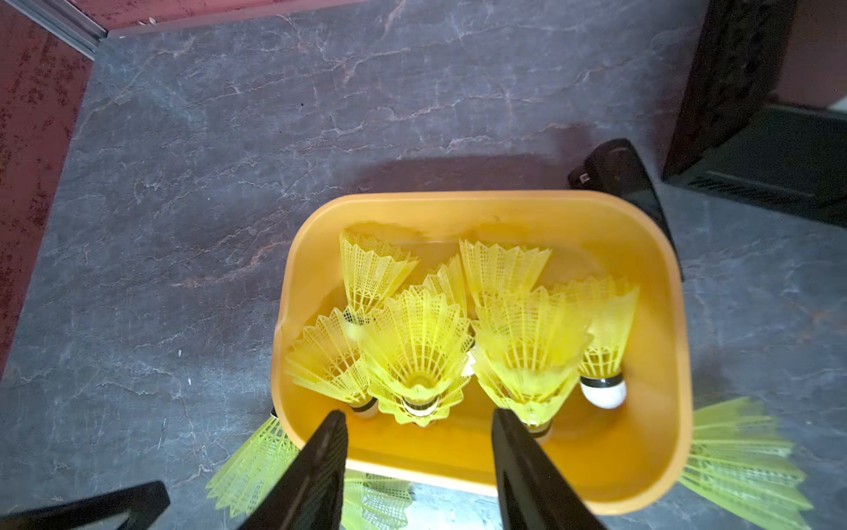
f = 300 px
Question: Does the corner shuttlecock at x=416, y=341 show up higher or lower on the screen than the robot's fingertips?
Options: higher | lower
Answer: higher

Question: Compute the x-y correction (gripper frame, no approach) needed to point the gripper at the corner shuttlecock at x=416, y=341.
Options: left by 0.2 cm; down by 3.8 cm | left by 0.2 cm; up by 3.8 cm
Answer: left by 0.2 cm; down by 3.8 cm

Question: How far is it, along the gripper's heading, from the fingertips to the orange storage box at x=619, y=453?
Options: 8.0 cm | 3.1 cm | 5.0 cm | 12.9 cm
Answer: 5.0 cm

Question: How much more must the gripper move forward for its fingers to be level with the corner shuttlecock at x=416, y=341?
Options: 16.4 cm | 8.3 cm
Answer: 8.3 cm

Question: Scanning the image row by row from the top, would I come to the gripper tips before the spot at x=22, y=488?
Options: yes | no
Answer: yes

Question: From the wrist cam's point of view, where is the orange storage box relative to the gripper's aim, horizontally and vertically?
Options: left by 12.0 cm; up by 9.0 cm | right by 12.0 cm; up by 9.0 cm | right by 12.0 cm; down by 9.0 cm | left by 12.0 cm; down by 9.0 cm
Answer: right by 12.0 cm; down by 9.0 cm

